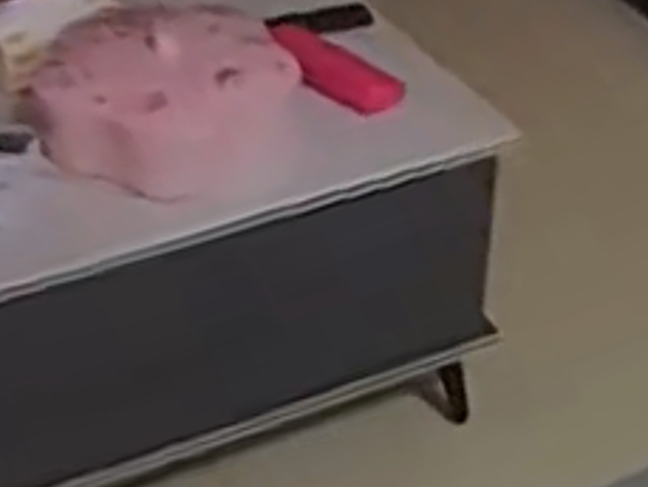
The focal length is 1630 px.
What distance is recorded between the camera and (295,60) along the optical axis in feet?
4.893

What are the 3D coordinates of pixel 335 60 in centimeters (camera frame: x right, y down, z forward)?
(1.0, -17.0, 153.4)

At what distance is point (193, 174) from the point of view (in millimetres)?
1400

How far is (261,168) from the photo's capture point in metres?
1.419

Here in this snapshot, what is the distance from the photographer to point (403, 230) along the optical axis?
1500 mm

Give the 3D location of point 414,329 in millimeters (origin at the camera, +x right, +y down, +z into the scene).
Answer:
(87, 83, 1564)

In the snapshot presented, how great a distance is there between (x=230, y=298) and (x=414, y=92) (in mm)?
286

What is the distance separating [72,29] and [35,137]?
0.496 feet

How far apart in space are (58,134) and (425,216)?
13.61 inches

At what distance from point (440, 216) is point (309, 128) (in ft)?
0.487

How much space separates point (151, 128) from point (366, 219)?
8.57 inches

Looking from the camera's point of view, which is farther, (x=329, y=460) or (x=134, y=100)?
(x=329, y=460)

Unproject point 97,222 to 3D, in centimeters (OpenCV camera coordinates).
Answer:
(-18.9, -1.8, 136.1)

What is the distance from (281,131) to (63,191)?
20.4cm

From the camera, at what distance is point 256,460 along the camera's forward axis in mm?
1745

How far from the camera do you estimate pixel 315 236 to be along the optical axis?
4.748ft

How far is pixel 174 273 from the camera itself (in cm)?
136.9

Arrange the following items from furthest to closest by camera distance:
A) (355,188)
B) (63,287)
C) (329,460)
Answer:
(329,460) → (355,188) → (63,287)

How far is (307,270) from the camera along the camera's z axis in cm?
145.7

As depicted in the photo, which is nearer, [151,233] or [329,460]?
[151,233]

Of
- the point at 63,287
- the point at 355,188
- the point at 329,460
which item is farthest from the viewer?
the point at 329,460

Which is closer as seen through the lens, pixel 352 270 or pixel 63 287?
pixel 63 287

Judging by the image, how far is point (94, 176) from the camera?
1.389 m
